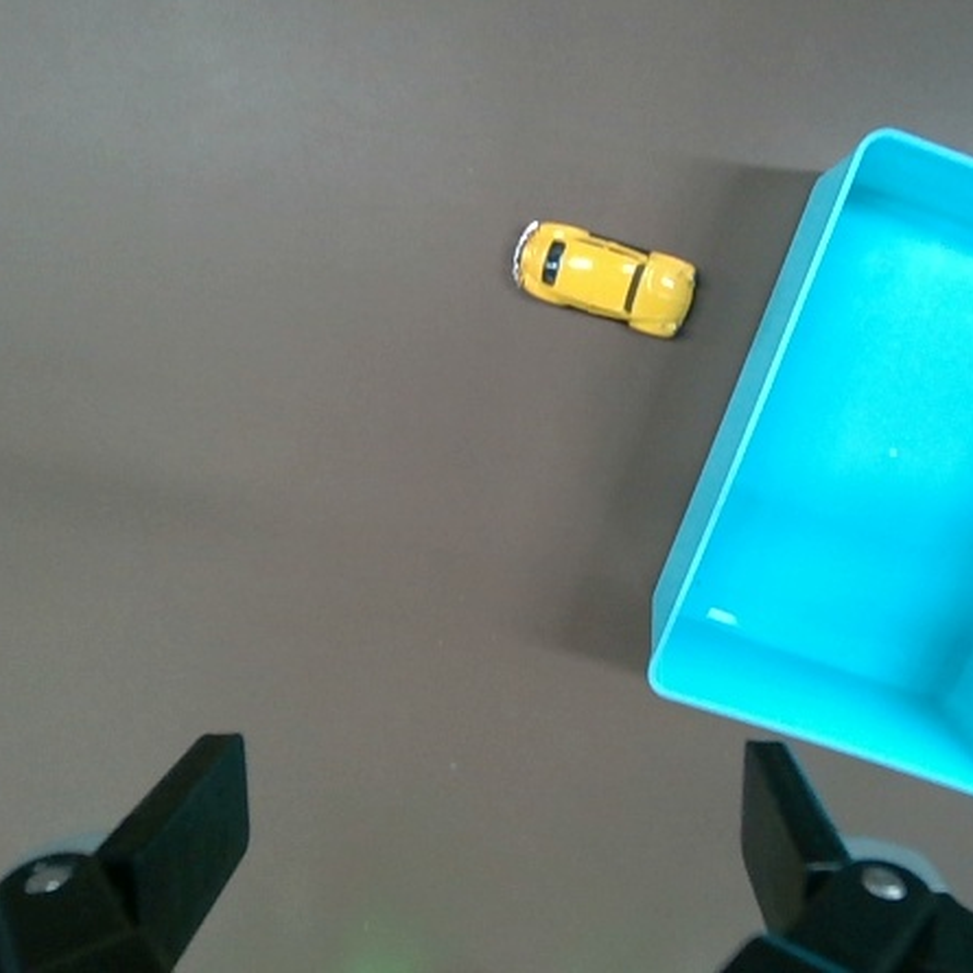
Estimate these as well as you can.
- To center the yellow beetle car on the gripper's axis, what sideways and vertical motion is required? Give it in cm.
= right: 2.4, up: 12.8
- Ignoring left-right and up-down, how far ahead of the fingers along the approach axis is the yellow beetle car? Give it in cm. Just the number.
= 34.9
